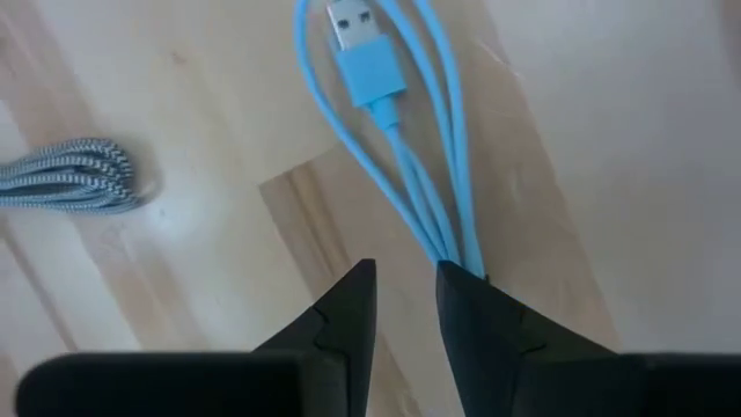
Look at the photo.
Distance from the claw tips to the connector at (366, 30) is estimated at 69 millimeters.
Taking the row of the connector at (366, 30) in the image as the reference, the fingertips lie below it.
